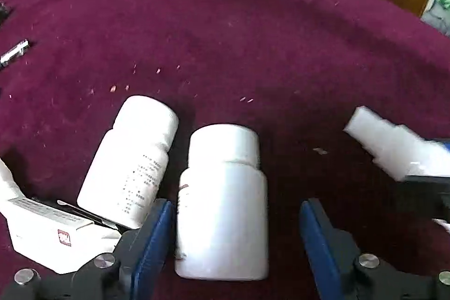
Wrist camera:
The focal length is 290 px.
the white bottle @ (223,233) is the destination; in depth from the camera, the maroon cloth @ (275,49) goes closer
Sliding the maroon cloth @ (275,49) over to the white bottle would move it in the image in this vertical direction: down.
